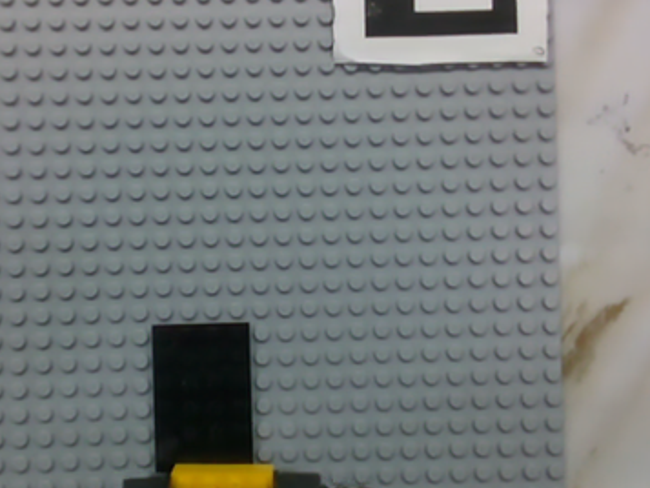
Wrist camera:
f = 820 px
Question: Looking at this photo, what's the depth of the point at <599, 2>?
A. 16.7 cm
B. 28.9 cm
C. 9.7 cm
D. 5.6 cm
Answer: B

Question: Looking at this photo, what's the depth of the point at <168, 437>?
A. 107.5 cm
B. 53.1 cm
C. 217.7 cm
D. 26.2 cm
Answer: D

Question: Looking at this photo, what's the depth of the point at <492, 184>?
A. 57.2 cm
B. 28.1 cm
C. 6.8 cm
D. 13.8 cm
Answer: B

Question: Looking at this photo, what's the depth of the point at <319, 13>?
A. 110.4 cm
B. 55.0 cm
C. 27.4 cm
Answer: C

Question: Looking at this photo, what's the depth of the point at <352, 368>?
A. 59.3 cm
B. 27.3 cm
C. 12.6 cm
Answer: B

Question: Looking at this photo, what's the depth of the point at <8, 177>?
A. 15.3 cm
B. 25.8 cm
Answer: B

